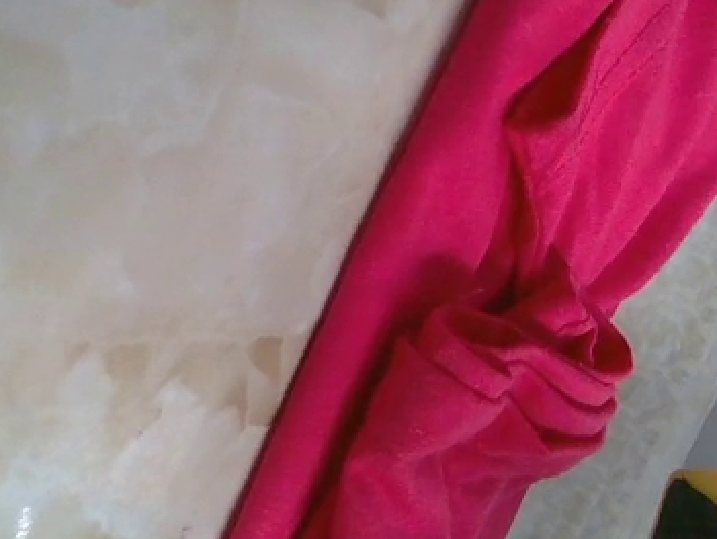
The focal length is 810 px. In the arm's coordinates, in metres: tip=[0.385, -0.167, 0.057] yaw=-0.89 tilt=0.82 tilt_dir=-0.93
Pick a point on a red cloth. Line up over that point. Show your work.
Red cloth: pixel (672, 3)
Going straight down, the gripper lands at: (49, 352)
Error right in the image: about 0.155 m
Error up in the image: about 0.030 m
Image right, in the arm's axes = (cos(yaw), sin(yaw)) = (cos(-0.89), sin(-0.89)) = (0.629, -0.777)
Image up, in the arm's axes = (-sin(yaw), cos(yaw)) = (0.777, 0.629)
Move = error right * image right + error up * image up = 0.155 * (0.629, -0.777) + 0.030 * (0.777, 0.629) = (0.121, -0.102) m
New position = tip + move = (0.385, -0.167) + (0.121, -0.102) = (0.506, -0.269) m
Distance to move = sqrt(0.121^2 + (-0.102)^2) = 0.158 m
Lined up before the move (within 0.02 m)? 0.158 >= 0.02, so no
